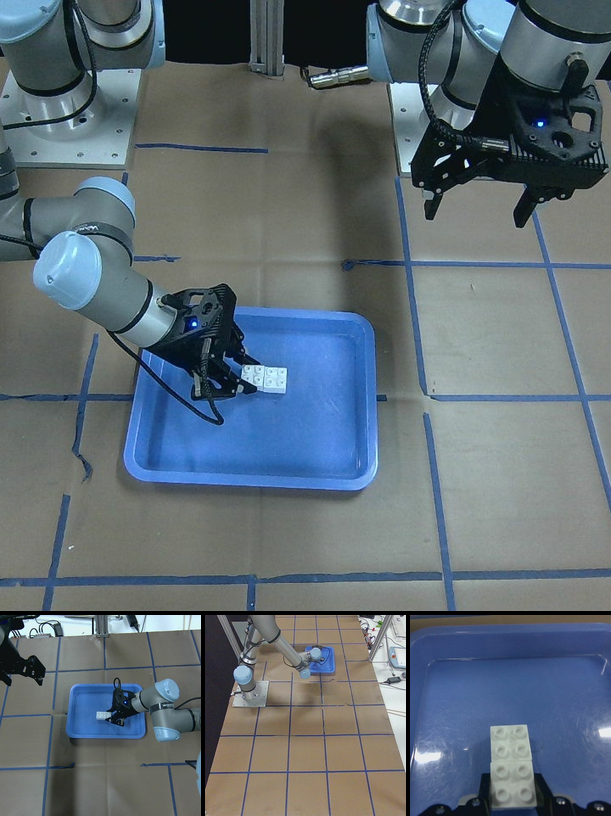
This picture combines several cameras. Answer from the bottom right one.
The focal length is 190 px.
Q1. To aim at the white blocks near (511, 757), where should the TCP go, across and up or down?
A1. 0.001 metres left and 0.026 metres up, roughly.

